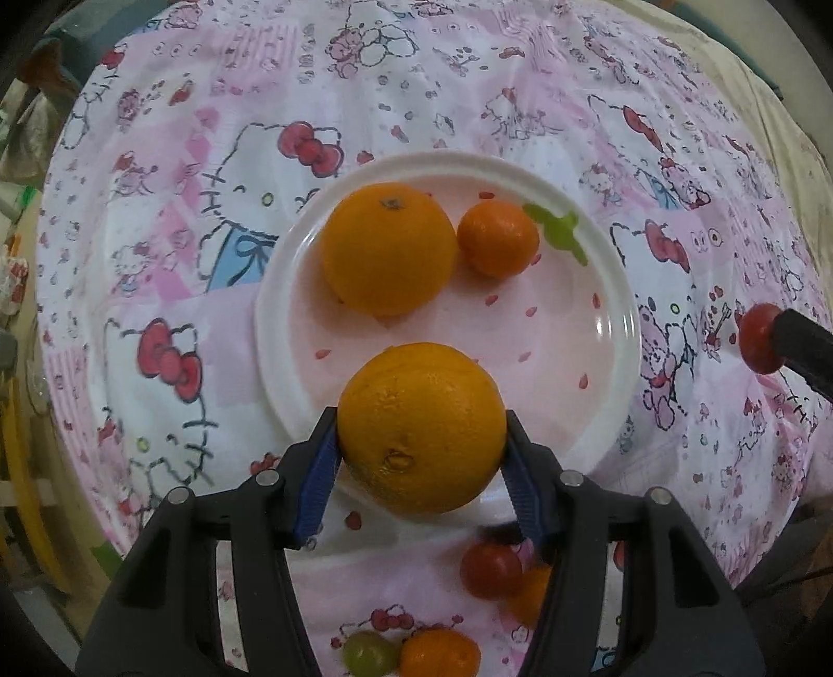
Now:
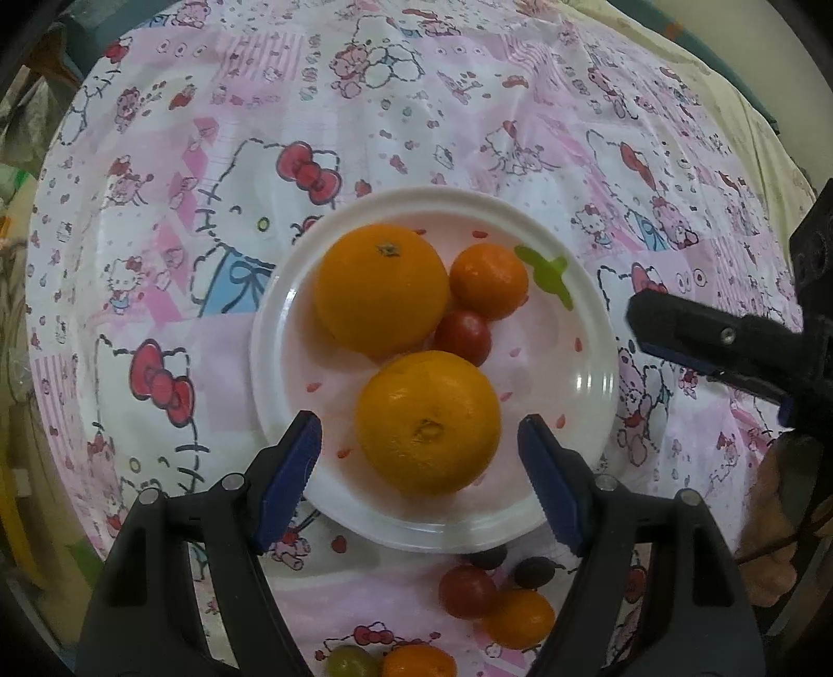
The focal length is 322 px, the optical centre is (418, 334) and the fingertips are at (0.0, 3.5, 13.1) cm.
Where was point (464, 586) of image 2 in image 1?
[486, 564]
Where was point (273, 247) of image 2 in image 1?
[278, 219]
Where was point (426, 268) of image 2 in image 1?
[432, 229]
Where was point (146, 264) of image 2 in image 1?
[153, 248]
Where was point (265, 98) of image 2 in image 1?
[263, 85]
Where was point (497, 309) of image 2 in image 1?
[509, 265]
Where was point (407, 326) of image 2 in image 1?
[416, 287]
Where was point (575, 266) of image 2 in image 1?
[587, 222]
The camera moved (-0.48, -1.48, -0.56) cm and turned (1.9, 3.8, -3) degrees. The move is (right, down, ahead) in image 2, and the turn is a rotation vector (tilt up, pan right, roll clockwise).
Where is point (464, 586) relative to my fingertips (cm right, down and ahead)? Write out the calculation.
In image 1: (486, 564)
Lens distortion: noticeable, but triangulation still works here
With the camera's turn undone = (486, 564) rotated by (-1.9, -3.8, 3) degrees = (453, 581)
Shift in x = 453 − 464 = -11 px
Pixels from centre = 453 − 418 = 35 px
Depth = (focal length × move right − pixels from centre × move ahead) ÷ shift = (322 × (-0.48) − 35 × (-0.56)) ÷ (-11) = (-154.56 − (-19.6)) ÷ (-11) = -134.96 ÷ (-11) = 12.3 cm
Right of the camera ≈ 2.3 cm
Down from the camera ≈ 12.6 cm
From the fingertips = (right, down, depth) − fingertips = (2.3, 12.6, 12.3) − (0.0, 3.5, 13.1) = (2.3, 9.1, -0.8) cm
Between the fingers? no
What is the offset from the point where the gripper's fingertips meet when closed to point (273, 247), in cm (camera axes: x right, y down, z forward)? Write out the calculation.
In image 1: (278, 219)
Lens distortion: too large to triangulate
Depth by eye ≈ 16.6 cm
Right of the camera ≈ -8.3 cm
Down from the camera ≈ -5.0 cm
From the fingertips = (right, down, depth) − fingertips = (-8.3, -5.0, 16.6) − (0.0, 3.5, 13.1) = (-8.3, -8.5, 3.5) cm
Between the fingers? no
